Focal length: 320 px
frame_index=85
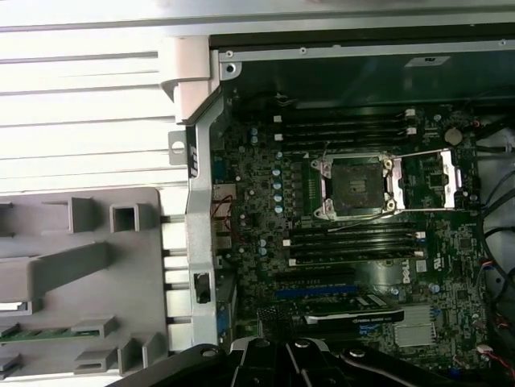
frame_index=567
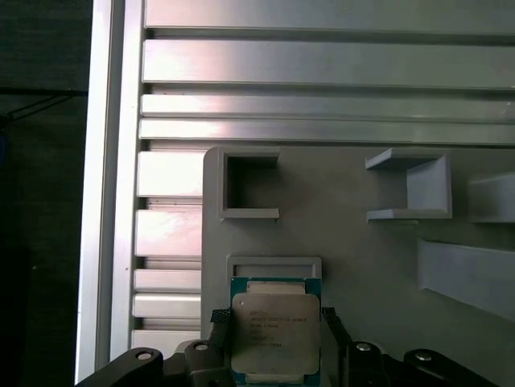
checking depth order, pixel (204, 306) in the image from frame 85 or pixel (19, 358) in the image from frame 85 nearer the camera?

pixel (204, 306) in the image from frame 85

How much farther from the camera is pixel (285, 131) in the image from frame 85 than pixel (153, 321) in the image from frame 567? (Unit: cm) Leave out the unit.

14

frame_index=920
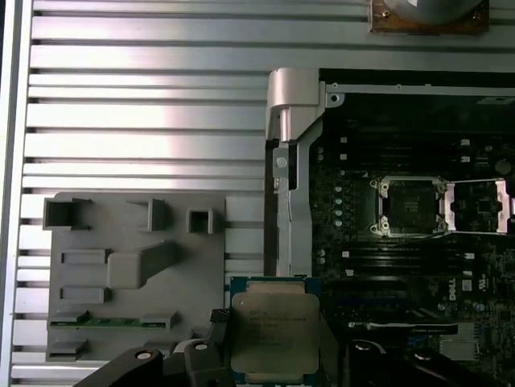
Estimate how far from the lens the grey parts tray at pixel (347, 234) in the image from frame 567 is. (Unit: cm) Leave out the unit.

21

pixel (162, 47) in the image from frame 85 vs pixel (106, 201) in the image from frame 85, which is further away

pixel (106, 201) in the image from frame 85

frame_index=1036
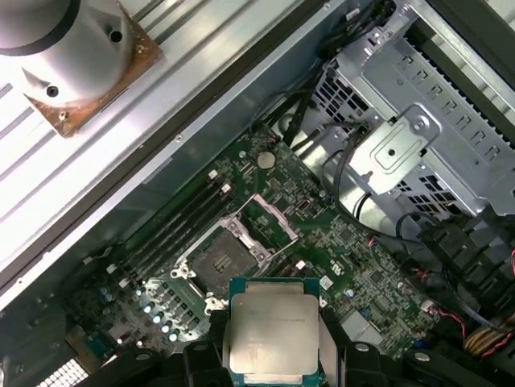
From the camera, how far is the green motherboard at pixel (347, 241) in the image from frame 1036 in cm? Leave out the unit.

36

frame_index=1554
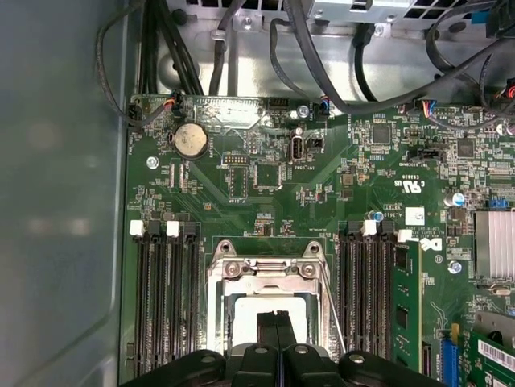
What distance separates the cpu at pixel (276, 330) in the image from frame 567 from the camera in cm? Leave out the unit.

15

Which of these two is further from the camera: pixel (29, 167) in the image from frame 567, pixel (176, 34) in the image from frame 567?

pixel (29, 167) in the image from frame 567

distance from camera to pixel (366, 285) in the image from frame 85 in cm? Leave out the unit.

36

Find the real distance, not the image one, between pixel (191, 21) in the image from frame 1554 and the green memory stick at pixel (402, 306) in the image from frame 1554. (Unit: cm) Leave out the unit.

23

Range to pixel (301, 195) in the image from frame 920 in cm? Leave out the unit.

26

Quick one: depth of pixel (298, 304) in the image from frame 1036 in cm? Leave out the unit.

15

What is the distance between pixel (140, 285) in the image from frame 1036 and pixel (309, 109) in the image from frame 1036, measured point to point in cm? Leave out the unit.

28

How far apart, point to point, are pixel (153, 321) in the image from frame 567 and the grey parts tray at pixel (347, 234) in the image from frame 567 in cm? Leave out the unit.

14

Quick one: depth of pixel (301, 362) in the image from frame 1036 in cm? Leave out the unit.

15

